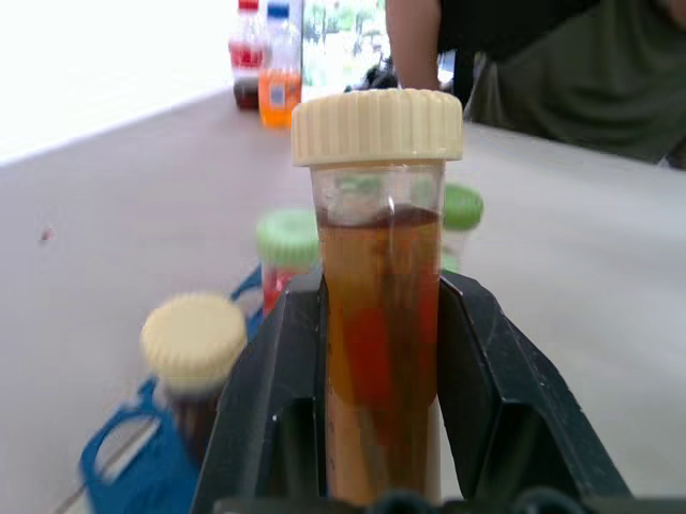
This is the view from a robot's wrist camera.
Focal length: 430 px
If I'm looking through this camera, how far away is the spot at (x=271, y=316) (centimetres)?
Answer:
It's roughly 7.7 centimetres from the lens.
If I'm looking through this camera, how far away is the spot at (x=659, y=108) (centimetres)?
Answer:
It's roughly 80.4 centimetres from the lens.
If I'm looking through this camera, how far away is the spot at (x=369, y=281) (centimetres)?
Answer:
It's roughly 7.8 centimetres from the lens.
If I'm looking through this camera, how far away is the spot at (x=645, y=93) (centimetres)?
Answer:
It's roughly 79.0 centimetres from the lens.
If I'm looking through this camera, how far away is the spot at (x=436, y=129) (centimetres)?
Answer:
It's roughly 7.3 centimetres from the lens.
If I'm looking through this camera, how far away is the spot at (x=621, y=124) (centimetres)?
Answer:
It's roughly 81.8 centimetres from the lens.
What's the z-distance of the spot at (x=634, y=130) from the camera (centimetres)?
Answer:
Approximately 82.4 centimetres.
